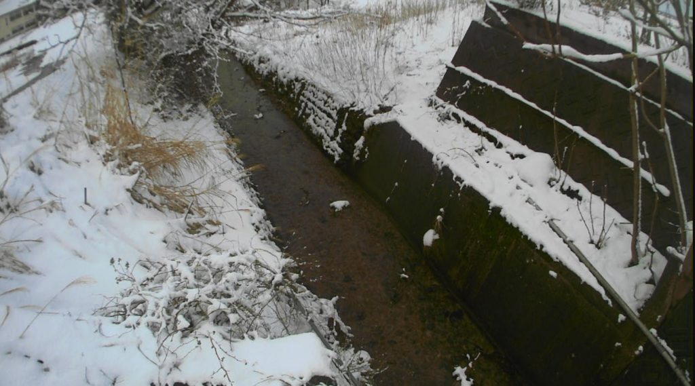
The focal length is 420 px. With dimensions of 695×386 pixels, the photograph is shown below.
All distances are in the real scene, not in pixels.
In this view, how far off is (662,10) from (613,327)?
1.78 meters

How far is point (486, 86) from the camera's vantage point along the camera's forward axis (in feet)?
11.9

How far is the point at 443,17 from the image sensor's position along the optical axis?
604 centimetres

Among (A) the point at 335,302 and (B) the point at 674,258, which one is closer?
(B) the point at 674,258

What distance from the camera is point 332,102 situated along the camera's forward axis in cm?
498

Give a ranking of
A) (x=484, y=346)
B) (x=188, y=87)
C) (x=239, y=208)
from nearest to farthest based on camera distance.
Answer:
(x=484, y=346), (x=239, y=208), (x=188, y=87)

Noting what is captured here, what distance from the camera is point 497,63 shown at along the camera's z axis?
3578mm

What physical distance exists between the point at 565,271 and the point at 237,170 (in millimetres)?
3200

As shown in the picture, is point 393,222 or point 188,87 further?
point 188,87

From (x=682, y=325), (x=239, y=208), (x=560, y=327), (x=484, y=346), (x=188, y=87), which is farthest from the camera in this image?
(x=188, y=87)

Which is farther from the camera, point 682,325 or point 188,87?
point 188,87

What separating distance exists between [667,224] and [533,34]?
1.72 metres

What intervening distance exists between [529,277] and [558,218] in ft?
1.40

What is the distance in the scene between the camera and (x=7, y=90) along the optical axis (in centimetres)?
373

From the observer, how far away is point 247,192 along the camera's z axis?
4180 mm

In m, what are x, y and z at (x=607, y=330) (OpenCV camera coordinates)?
(1.35, 0.71, 2.17)

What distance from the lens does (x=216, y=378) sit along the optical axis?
1775 mm

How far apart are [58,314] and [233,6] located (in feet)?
15.2

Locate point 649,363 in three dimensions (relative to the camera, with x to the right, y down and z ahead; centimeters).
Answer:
(146, 83, 202)

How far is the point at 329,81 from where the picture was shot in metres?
5.24

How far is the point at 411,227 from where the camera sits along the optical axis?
148 inches

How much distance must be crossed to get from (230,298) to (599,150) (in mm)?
2454

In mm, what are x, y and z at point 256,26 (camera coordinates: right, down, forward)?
(-1630, -2968, 7461)
